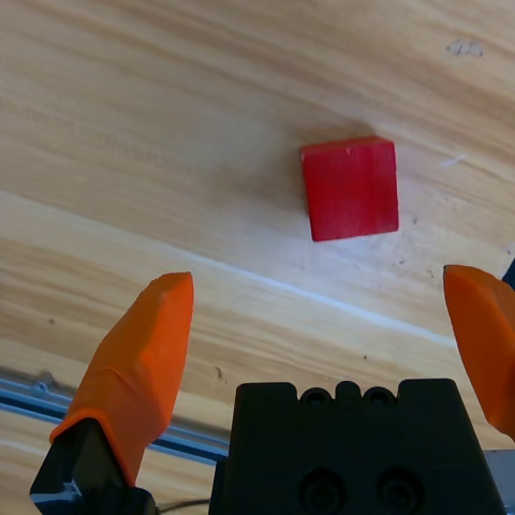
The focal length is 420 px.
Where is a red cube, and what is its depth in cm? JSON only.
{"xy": [350, 176], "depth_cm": 18.1}
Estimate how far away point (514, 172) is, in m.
0.223
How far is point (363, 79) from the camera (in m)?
0.206
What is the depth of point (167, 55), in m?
0.201
